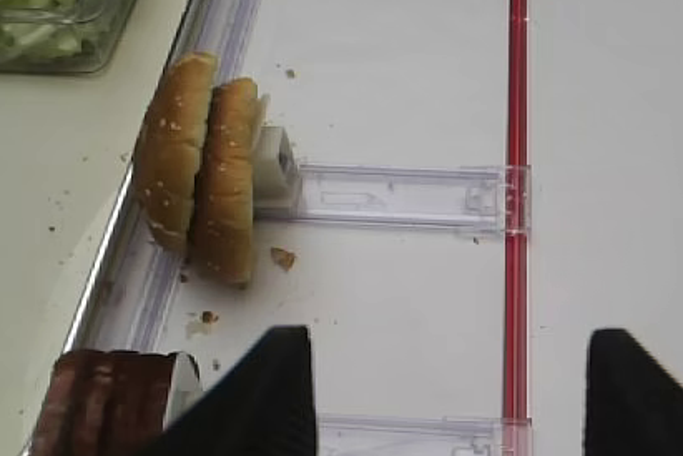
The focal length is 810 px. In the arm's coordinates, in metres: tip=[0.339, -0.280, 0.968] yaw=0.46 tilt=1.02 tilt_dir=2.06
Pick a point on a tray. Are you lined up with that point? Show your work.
Tray: pixel (20, 157)
Spot straight below the gripper: below the picture
Error right in the picture ≈ -0.230 m
Error up in the picture ≈ 0.210 m
Picture right, in the arm's axes = (cos(yaw), sin(yaw)) = (cos(0.46), sin(0.46)) = (0.896, 0.444)
Picture up, in the arm's axes = (-sin(yaw), cos(yaw)) = (-0.444, 0.896)
Move = error right × picture right + error up × picture up = -0.230 × (0.896, 0.444) + 0.210 × (-0.444, 0.896) = (-0.299, 0.086) m
New position = tip + move = (0.339, -0.280) + (-0.299, 0.086) = (0.040, -0.194) m
Distance to move = √((-0.299)² + 0.086²) = 0.311 m
Lined up (within 0.02 m)? 0.311 ≥ 0.02, so no
